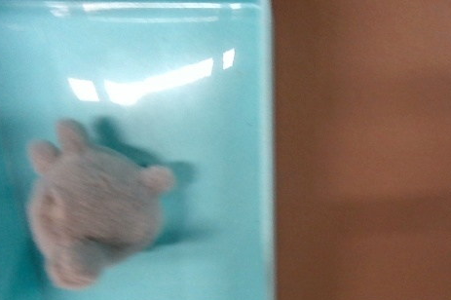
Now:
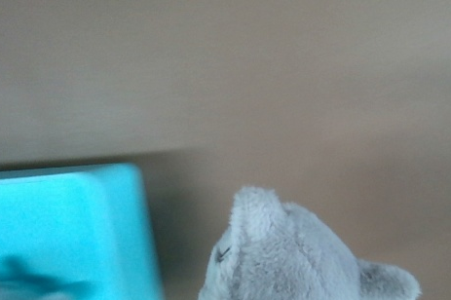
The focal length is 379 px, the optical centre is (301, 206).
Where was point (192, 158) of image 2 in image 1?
[349, 4]
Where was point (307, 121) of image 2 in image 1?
out of view
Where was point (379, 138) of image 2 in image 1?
out of view
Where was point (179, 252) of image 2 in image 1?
[309, 137]
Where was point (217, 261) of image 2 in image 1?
moved
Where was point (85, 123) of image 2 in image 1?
out of view
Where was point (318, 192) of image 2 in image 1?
out of view
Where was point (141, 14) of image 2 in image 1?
out of view
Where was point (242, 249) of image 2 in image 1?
moved
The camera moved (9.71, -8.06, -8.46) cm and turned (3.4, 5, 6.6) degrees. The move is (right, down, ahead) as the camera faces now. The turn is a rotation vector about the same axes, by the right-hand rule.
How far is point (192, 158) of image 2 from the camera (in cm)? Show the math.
In image 1: (349, 4)
Lens distortion: small
With the camera's turn undone = (349, 4) rotated by (-3.4, -5, -6.6) degrees = (293, 31)
Shift in y = 31 - 158 = -127 px
Pixels from centre = 31 - 206 = -175 px
Depth = (focal length · move down - pixels from centre · move ahead) / shift = (379 · (-8.06) - (-175) · (-8.46)) / (-127) = (-3054.74 - 1480.5) / (-127) = -4535.24 / (-127) = 35.7 cm
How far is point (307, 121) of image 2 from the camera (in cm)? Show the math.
In image 1: out of view, so can't triangulate
Depth by eye ≈ 35.4 cm
